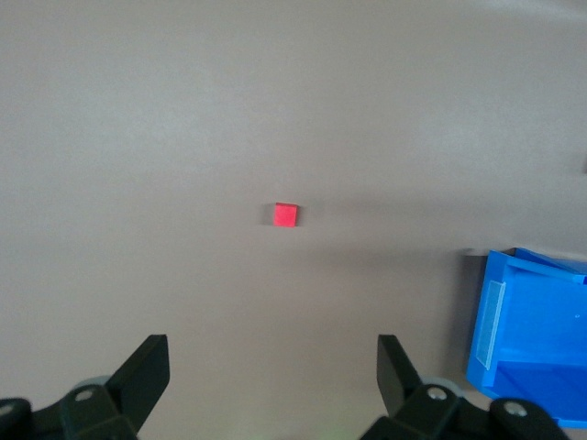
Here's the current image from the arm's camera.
> Estimate depth: the red cube located at 286,214.
A: 106.0 cm B: 58.6 cm
B
> Tell me if the tool tip is pointed at the red cube located at 286,214 with no more than 2 cm of miss.
A: No B: Yes
A
